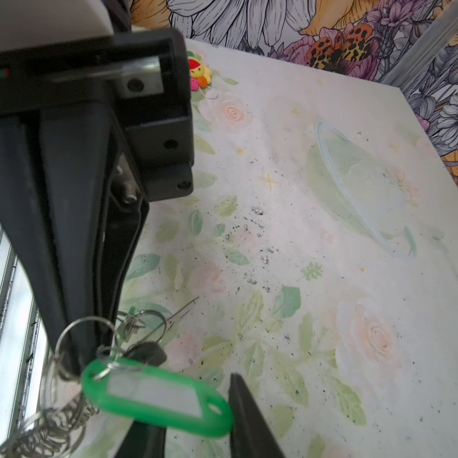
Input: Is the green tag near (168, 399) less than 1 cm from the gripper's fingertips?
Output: No.
